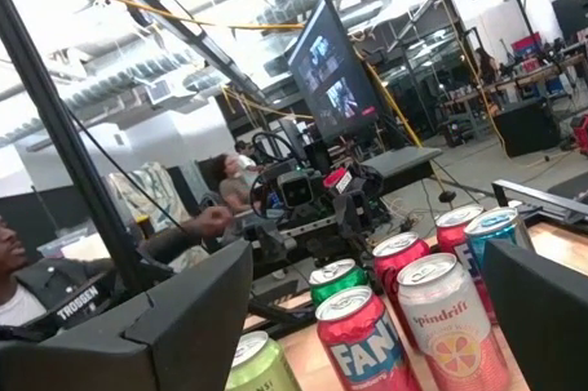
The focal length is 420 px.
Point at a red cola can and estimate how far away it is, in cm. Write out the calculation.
Location: (357, 329)
Edge pixels: (336, 372), (401, 343)
Apparent span = √((401 − 336)² + (372 − 343)²) = 71 px
Real span ≈ 6.1 cm
Depth = focal length × real span / apparent span = 420 × 6.1 / 71 = 36.1 cm
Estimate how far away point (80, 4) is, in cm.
347.7
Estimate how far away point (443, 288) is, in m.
0.34
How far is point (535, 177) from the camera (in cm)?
353.0
